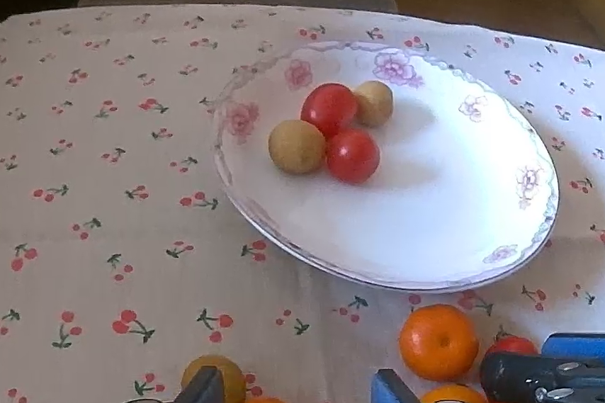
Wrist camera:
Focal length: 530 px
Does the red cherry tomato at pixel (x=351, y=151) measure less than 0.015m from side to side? no
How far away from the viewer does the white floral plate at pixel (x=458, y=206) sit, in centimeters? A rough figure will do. around 28cm
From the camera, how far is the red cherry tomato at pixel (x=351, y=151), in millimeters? around 264mm
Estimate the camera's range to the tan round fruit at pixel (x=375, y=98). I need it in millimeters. around 293mm
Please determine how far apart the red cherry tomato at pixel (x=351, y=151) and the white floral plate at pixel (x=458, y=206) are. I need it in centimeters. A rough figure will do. around 7cm
